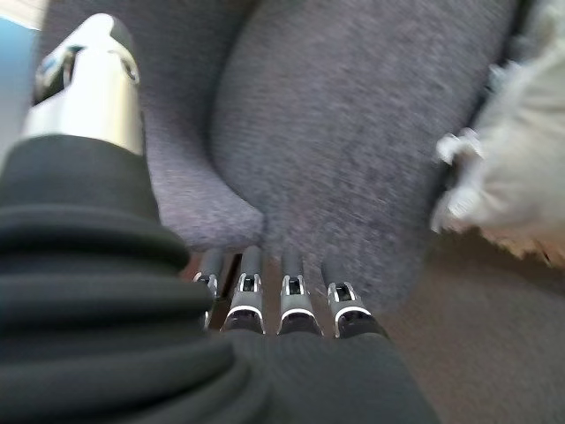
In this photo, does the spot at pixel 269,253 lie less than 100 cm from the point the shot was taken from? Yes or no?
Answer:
Yes
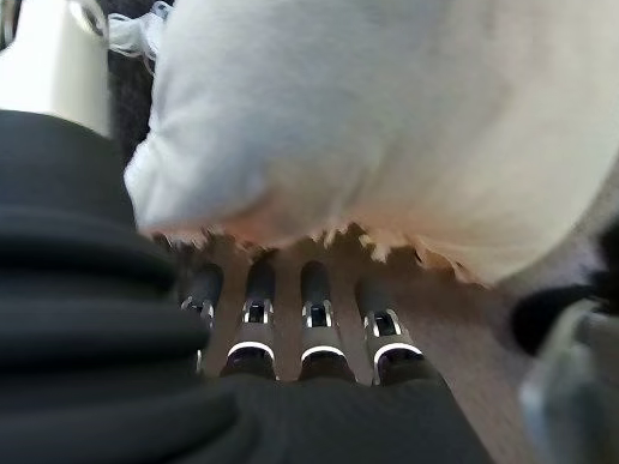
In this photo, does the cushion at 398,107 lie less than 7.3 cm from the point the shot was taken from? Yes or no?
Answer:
No
